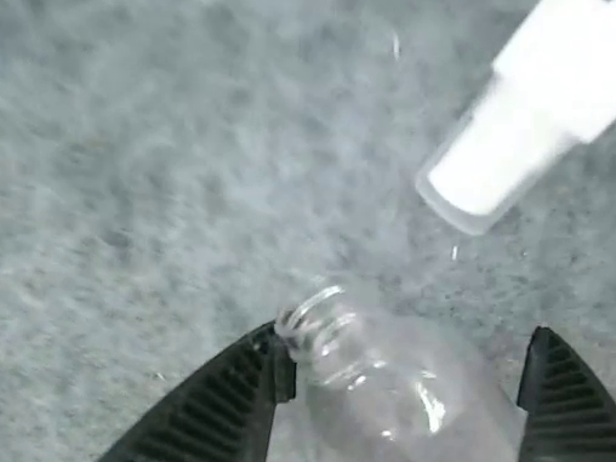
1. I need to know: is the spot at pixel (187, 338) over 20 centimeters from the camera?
no
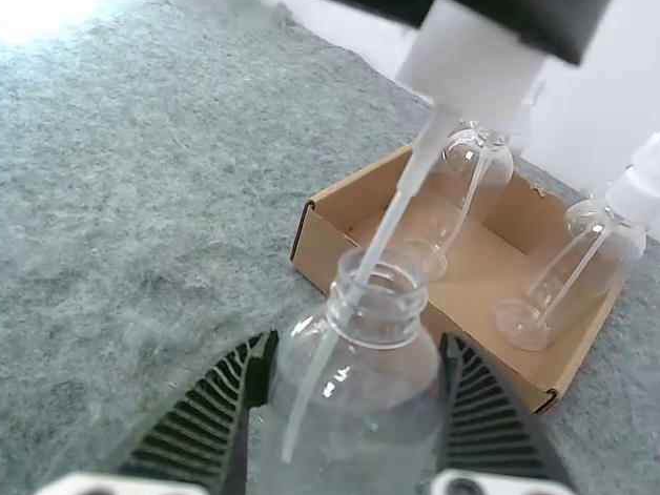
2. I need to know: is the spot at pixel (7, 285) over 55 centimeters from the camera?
no
